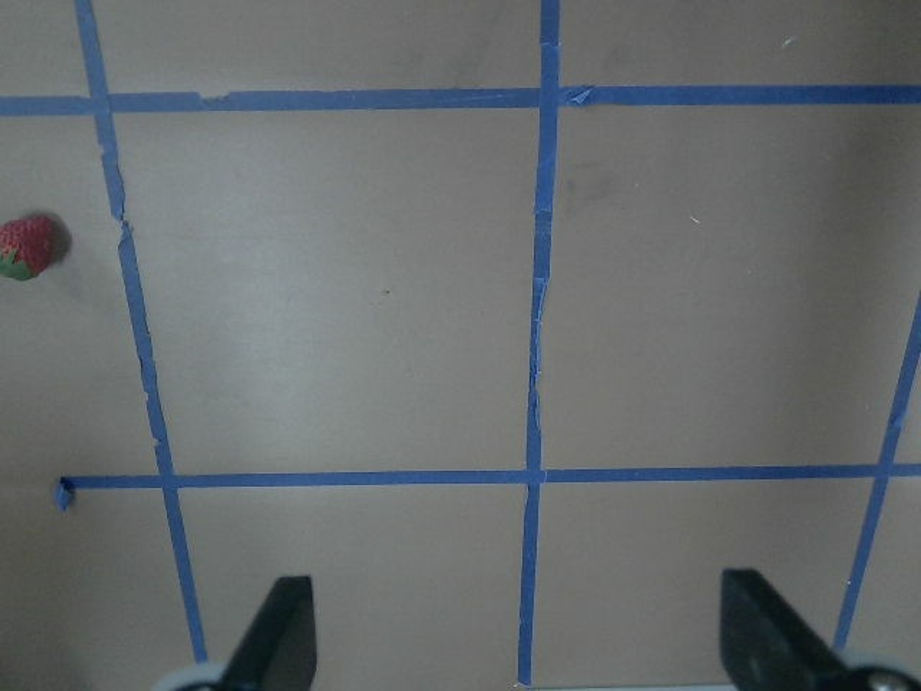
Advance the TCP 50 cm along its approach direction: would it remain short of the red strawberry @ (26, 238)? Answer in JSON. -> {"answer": false}
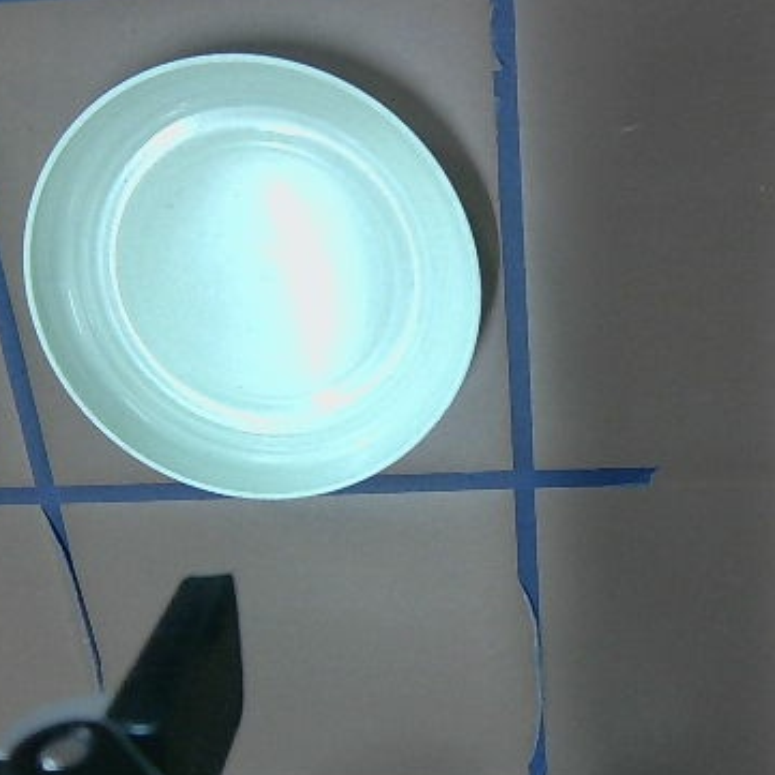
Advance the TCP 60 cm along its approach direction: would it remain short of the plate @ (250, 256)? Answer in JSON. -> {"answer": false}
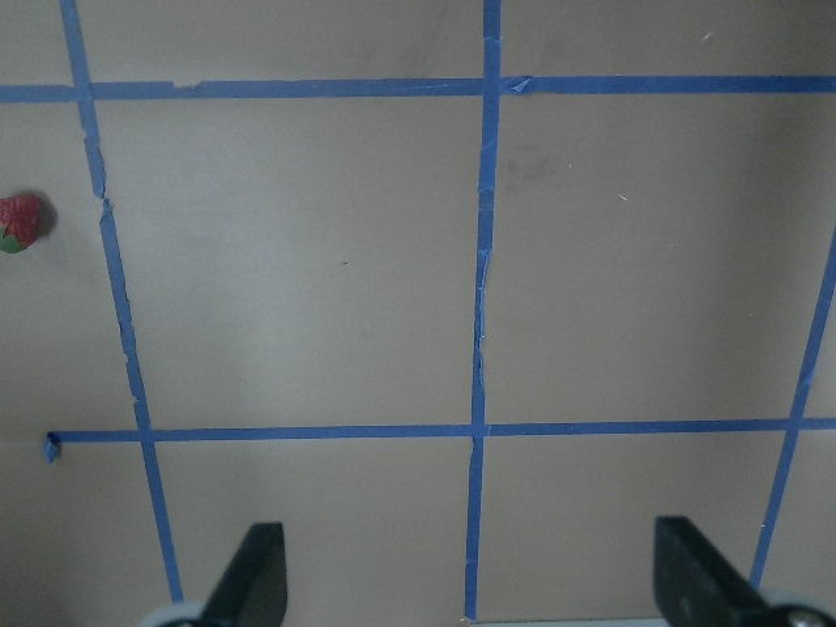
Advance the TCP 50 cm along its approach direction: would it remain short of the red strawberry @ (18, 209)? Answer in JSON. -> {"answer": false}
